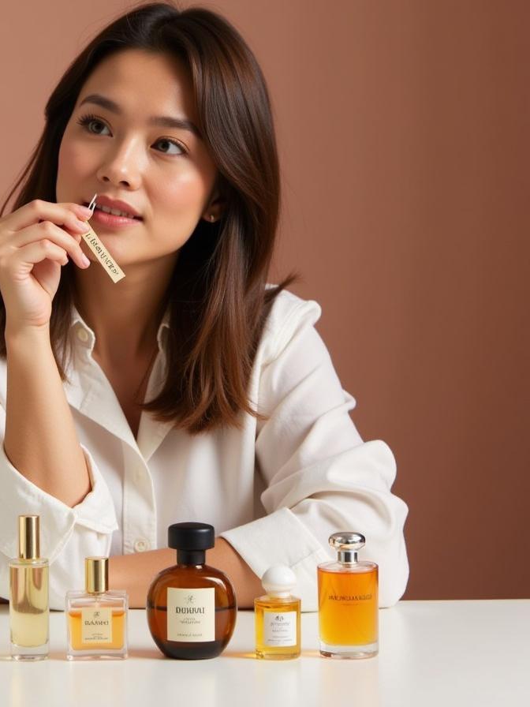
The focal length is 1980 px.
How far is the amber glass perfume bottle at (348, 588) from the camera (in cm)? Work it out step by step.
Opposite edges: (347, 531), (349, 658)
Physical size: about 10.2 cm
Size in the image = sqrt((349 - 347)^2 + (658 - 531)^2) = 127 px
Depth = focal length * physical size / size in the image = 1980 * 10.2 / 127 = 159.0 cm
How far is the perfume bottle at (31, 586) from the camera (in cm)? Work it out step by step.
Opposite edges: (27, 514), (30, 659)
Physical size: about 11.6 cm
Size in the image = sqrt((30 - 27)^2 + (659 - 514)^2) = 145 px
Depth = focal length * physical size / size in the image = 1980 * 11.6 / 145 = 158.4 cm
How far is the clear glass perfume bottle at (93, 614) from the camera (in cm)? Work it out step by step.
Opposite edges: (97, 556), (97, 659)
Physical size: about 8.2 cm
Size in the image = 659 - 556 = 103 px
Depth = focal length * physical size / size in the image = 1980 * 8.2 / 103 = 157.6 cm
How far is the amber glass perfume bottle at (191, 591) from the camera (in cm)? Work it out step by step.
Opposite edges: (192, 522), (191, 660)
Physical size: about 11.0 cm
Size in the image = sqrt((192 - 191)^2 + (660 - 522)^2) = 138 px
Depth = focal length * physical size / size in the image = 1980 * 11.0 / 138 = 157.8 cm
